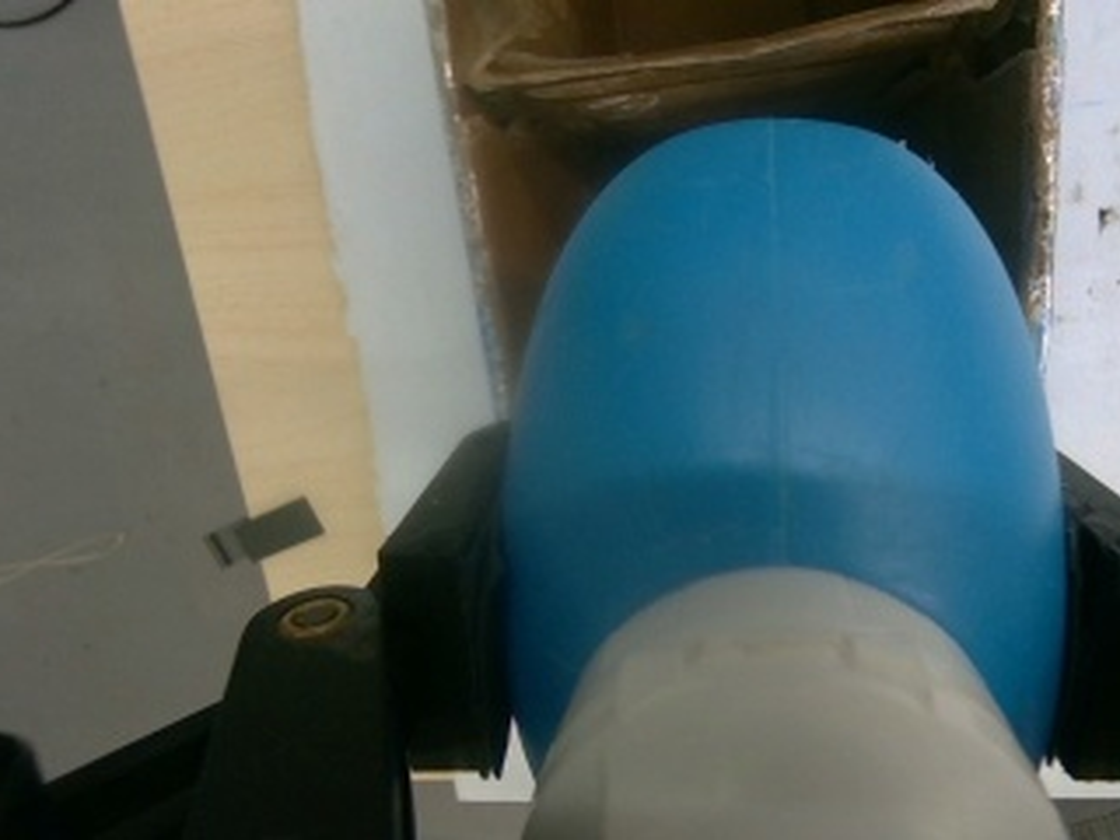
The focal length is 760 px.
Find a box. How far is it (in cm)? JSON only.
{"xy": [582, 78], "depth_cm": 14.9}
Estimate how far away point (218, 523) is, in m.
1.119
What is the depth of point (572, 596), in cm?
7.5
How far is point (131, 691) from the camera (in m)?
1.219
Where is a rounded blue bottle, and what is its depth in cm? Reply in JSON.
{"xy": [778, 411], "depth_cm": 7.1}
